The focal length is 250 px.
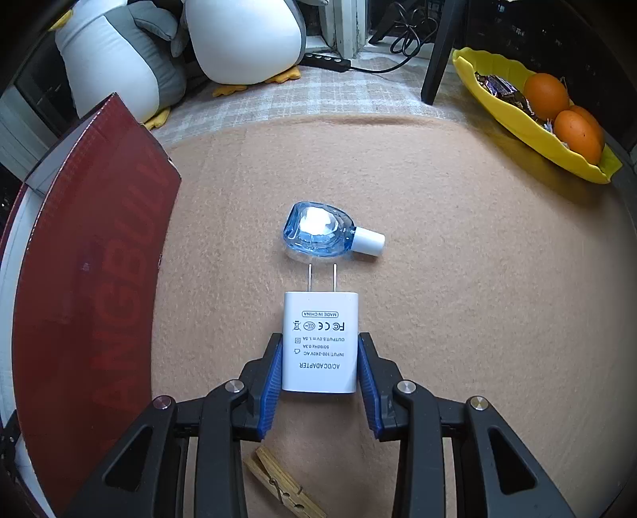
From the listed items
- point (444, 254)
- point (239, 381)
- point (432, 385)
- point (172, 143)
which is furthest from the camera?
point (172, 143)

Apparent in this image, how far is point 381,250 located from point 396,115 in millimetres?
142

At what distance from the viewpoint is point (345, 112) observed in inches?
7.21

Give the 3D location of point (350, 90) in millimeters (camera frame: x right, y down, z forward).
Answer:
(31, -190, 196)

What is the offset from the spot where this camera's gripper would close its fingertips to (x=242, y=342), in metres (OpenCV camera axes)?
(-0.045, 0.001, 0.003)

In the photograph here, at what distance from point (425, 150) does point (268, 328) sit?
0.174 meters

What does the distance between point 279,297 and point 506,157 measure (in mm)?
233

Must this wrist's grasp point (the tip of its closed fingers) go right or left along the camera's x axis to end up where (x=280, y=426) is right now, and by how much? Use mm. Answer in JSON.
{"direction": "left", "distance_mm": 23}

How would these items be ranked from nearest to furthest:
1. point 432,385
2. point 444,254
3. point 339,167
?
point 432,385 → point 444,254 → point 339,167

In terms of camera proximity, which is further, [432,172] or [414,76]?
[414,76]

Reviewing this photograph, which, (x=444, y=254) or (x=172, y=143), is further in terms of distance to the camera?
(x=172, y=143)

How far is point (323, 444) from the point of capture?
0.367 ft

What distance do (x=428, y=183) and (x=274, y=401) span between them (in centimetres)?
16.3

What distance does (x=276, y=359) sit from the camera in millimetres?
95

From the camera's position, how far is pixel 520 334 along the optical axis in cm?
11.8

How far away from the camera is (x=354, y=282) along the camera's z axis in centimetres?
13.7

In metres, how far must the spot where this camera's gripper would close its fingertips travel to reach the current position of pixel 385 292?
0.046

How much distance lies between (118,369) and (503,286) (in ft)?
0.801

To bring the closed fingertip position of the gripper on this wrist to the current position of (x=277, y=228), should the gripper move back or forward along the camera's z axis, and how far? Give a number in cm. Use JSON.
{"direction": "forward", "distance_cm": 2.2}

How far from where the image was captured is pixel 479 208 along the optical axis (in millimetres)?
145

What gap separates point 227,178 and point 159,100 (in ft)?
0.618

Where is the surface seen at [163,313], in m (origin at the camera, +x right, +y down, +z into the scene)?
(-0.106, 0.025, 0.141)

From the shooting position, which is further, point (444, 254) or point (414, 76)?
point (414, 76)

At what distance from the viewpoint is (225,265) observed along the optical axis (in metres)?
0.147

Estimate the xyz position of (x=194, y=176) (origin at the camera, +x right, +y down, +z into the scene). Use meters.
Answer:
(-0.105, -0.084, 0.174)

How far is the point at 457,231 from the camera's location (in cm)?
14.2

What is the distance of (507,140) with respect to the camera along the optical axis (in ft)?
0.544
